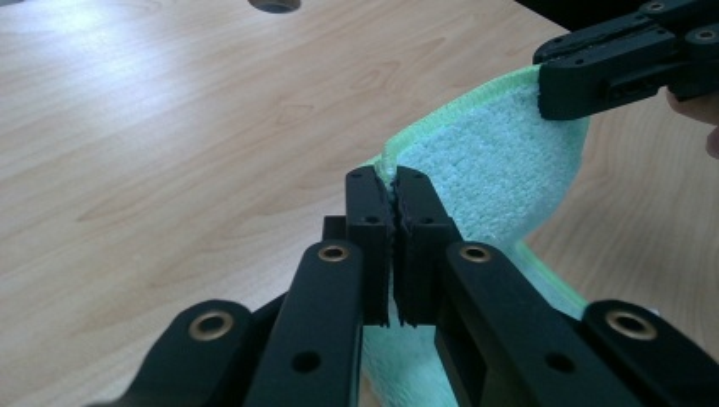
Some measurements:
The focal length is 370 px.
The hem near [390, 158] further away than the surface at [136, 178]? no
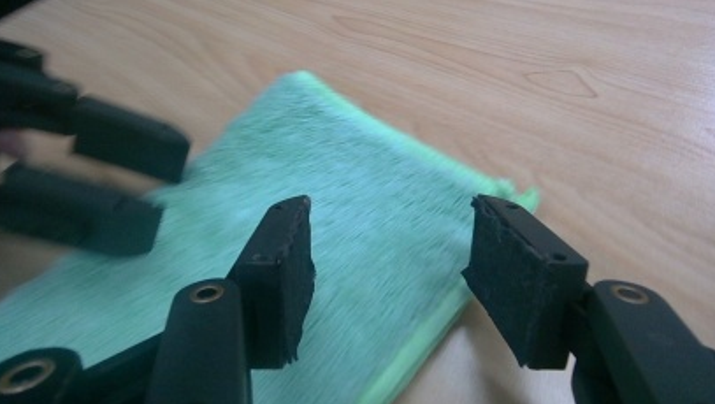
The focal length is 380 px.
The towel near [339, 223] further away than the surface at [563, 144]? no
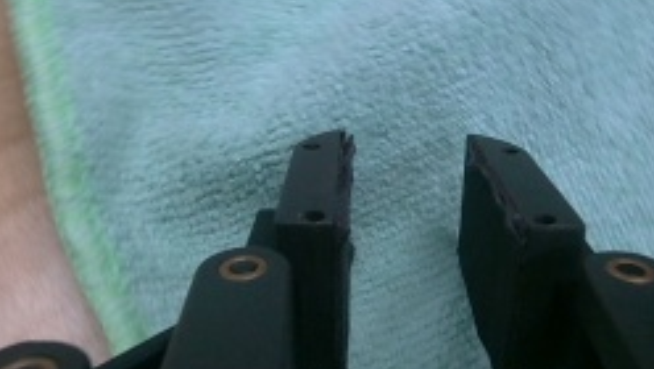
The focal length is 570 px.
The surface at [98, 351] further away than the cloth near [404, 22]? no
